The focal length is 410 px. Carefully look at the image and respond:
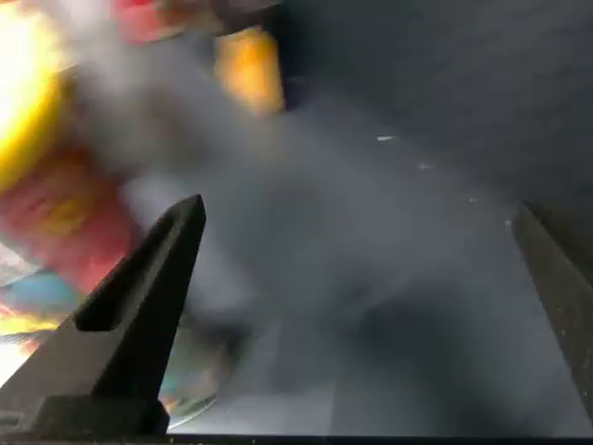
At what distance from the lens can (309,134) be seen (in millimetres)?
403

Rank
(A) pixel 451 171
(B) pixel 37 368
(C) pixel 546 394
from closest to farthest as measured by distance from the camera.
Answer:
(B) pixel 37 368 < (C) pixel 546 394 < (A) pixel 451 171

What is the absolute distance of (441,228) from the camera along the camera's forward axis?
316 millimetres

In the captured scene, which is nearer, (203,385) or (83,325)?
(83,325)

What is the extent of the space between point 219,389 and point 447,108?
247 mm

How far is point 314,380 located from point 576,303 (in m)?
0.195

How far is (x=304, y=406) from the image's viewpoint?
24.6 centimetres

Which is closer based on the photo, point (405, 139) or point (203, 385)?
point (203, 385)

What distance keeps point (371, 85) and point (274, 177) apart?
0.117 meters

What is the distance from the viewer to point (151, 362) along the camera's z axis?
8.8 cm

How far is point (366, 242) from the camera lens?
317 millimetres

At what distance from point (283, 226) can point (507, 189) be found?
0.173 meters

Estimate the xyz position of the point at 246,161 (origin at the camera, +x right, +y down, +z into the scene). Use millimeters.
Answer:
(-46, -58, 387)

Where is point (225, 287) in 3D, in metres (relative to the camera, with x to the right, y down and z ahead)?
(-0.051, 0.048, 0.303)

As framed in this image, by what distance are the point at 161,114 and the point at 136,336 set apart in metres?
0.401

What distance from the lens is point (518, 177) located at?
10.25 inches

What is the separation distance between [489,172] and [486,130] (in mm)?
33

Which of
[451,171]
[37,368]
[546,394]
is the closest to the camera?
[37,368]

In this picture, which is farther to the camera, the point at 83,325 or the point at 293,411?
the point at 293,411

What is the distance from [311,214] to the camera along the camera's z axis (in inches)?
13.41

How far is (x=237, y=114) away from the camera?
434 millimetres

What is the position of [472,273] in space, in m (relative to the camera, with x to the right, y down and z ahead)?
(0.133, 0.039, 0.293)

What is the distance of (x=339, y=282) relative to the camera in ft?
0.977
